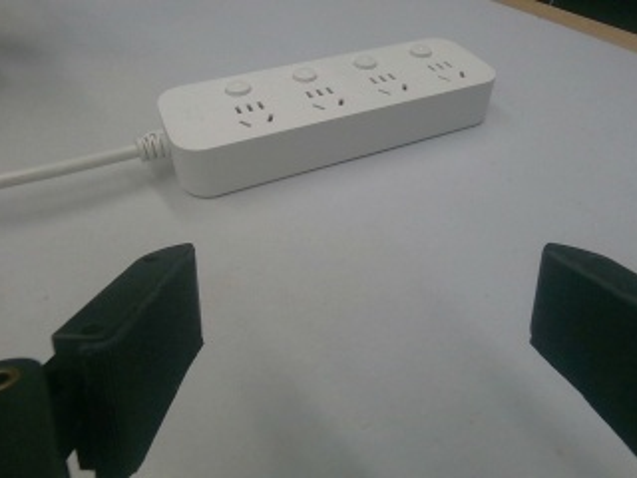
Prompt: So how far away from us is the spot at (18, 351) in this picture?
Response: 168 millimetres

Prompt: Estimate the distance between the camera and the spot at (249, 357).
Response: 170 millimetres

Prompt: Which is nearest the camera out of the spot at (393, 114) and the spot at (38, 251)?
Response: the spot at (38, 251)

Prompt: Give me the range from the camera to the spot at (215, 253).
Response: 206 millimetres

Prompt: The spot at (104, 226) is how far from the camera?
Response: 217 millimetres

Prompt: If I'm looking through this camera, how far away is the spot at (528, 106)?
Response: 306 millimetres

